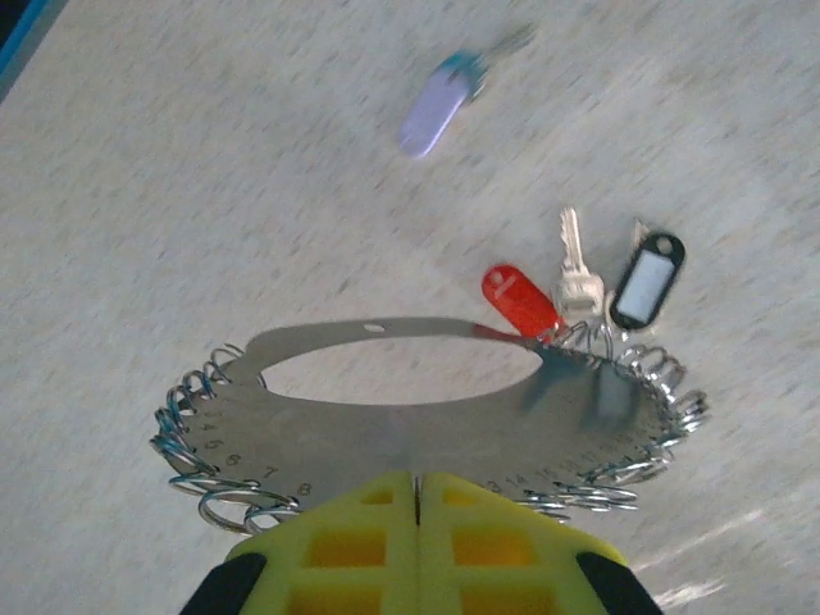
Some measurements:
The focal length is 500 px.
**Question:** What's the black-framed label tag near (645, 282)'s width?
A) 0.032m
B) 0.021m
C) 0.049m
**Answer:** B

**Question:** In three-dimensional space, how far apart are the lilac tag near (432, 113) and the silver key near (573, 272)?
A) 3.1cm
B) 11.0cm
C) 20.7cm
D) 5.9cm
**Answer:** B

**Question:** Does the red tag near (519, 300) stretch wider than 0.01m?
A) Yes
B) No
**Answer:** A

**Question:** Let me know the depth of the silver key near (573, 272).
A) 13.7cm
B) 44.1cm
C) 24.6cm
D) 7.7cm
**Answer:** C

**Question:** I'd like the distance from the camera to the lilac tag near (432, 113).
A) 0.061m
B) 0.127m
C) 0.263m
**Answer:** C

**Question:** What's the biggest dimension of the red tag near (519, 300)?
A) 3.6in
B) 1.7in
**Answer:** B

